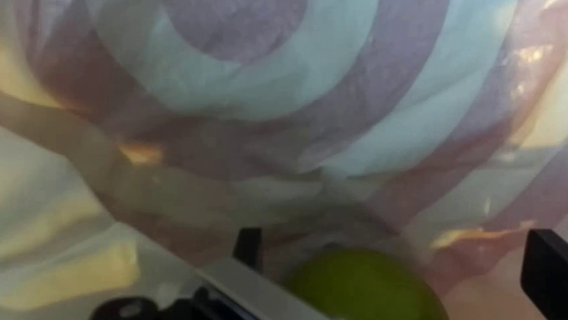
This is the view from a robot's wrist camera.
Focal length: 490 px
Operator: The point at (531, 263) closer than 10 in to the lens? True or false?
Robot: true
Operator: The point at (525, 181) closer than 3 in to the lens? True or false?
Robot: false
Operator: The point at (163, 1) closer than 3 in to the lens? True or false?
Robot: false
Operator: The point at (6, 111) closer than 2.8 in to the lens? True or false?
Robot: false
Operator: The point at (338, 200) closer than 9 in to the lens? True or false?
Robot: true
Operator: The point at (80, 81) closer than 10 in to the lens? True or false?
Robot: true
